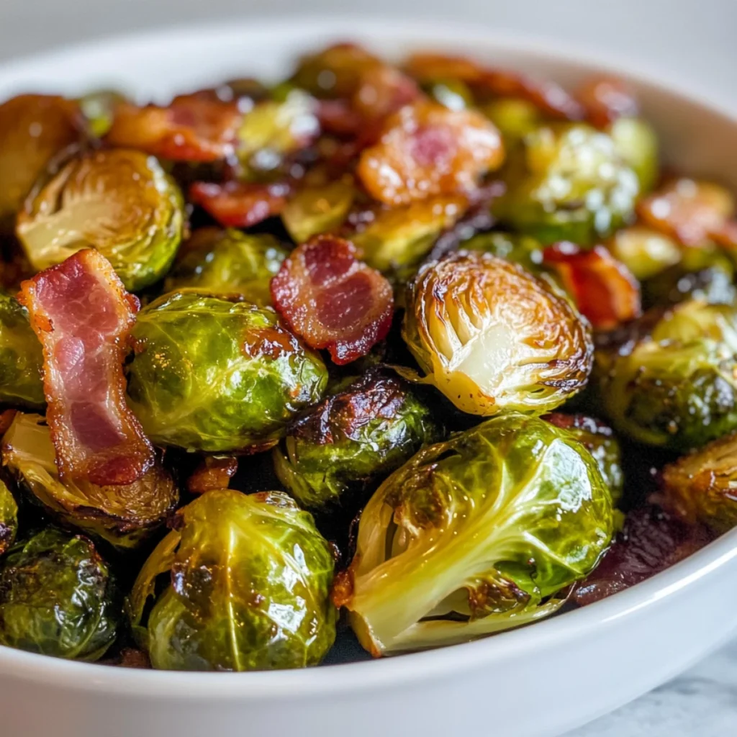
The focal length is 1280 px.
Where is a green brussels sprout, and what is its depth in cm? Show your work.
Location: (476, 537)
Edge pixels: (350, 619), (593, 460)
Apparent size = sqrt((593 - 350)^2 + (619 - 460)^2) = 290 px
Physical size ≈ 4.1 cm
Distance = focal length * physical size / apparent size = 1280 * 4.1 / 290 = 18.1 cm
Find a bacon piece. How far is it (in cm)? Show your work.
Location: (86, 368)
Edge pixels: (70, 257), (106, 483)
Apparent size = sqrt((106 - 70)^2 + (483 - 257)^2) = 229 px
Physical size ≈ 3.3 cm
Distance = focal length * physical size / apparent size = 1280 * 3.3 / 229 = 18.4 cm
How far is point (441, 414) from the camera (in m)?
0.198
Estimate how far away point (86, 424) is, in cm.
18.2
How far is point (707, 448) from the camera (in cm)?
20.9
